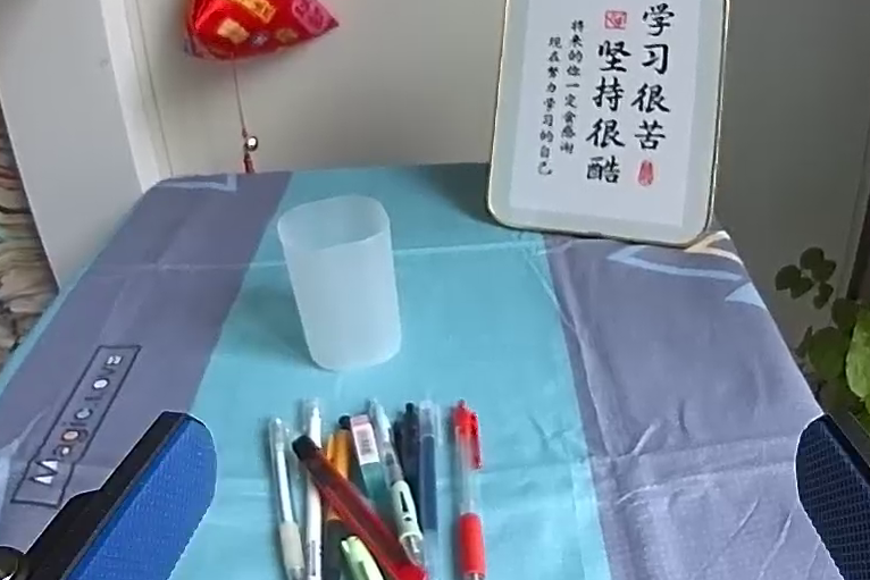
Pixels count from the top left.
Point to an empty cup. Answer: (339,285)
